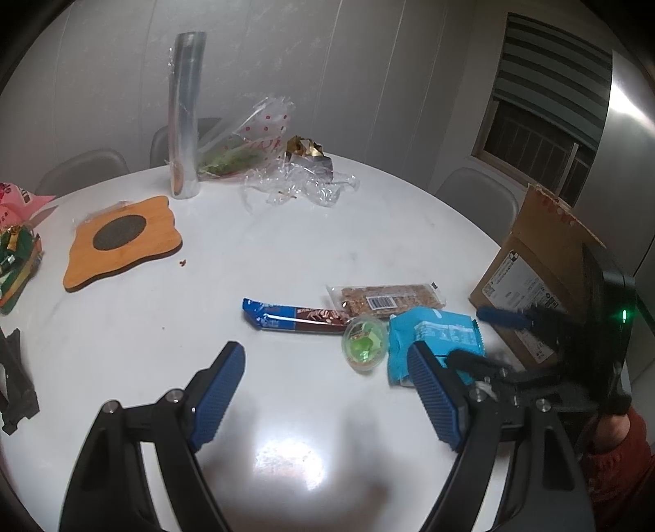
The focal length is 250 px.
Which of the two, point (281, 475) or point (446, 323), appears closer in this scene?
point (281, 475)

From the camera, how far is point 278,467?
0.442 feet

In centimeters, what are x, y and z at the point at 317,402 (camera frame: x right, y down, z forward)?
(-0.6, 9.9, 18.0)

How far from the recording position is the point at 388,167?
153.7 centimetres

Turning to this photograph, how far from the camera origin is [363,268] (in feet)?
1.045

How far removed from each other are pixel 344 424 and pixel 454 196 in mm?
1143

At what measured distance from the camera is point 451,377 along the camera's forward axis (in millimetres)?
78

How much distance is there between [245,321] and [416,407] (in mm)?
175

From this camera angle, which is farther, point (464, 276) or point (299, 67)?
point (299, 67)

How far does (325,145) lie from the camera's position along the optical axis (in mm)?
1184

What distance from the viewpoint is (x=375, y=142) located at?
133.7 centimetres

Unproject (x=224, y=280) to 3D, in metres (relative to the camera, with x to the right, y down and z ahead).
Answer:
(-0.110, 0.004, 0.259)

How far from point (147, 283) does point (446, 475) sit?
1.136 feet

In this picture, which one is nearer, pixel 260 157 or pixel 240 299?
pixel 240 299

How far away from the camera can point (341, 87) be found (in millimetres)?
981

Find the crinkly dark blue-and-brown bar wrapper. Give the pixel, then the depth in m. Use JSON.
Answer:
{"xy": [292, 319], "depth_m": 0.219}

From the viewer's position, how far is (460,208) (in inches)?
39.72

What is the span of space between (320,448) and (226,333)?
0.419 ft
